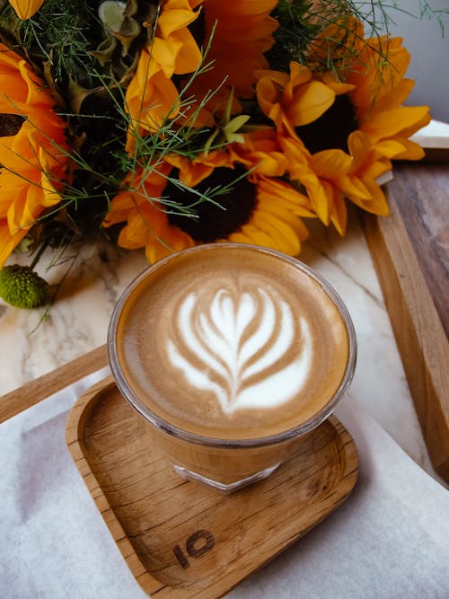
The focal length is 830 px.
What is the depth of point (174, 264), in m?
0.341
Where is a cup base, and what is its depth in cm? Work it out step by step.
Location: (223, 484)
Edges: (175, 471), (273, 471)
Apparent size = 273 - 175 = 98 px
True size ≈ 3.9 cm
Depth = focal length * true size / apparent size = 830 * 3.9 / 98 = 33.0 cm
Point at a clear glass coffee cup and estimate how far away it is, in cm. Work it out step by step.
Location: (232, 357)
Edges: (110, 327), (347, 388)
Apparent size = sqrt((347 - 110)^2 + (388 - 327)^2) = 245 px
True size ≈ 9.3 cm
Depth = focal length * true size / apparent size = 830 * 9.3 / 245 = 31.5 cm
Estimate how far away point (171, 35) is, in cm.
31.5
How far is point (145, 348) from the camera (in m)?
0.317
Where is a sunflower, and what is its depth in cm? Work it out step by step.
Location: (347, 125)
Edges: (321, 218), (373, 39)
Apparent size = sqrt((373 - 321)^2 + (218 - 39)^2) = 186 px
True size ≈ 8.8 cm
Depth = focal length * true size / apparent size = 830 * 8.8 / 186 = 39.3 cm
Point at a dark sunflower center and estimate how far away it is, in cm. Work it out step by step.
Location: (212, 212)
Edges: (172, 224), (255, 187)
Apparent size = sqrt((255 - 172)^2 + (224 - 187)^2) = 91 px
True size ≈ 4.2 cm
Depth = focal length * true size / apparent size = 830 * 4.2 / 91 = 38.3 cm
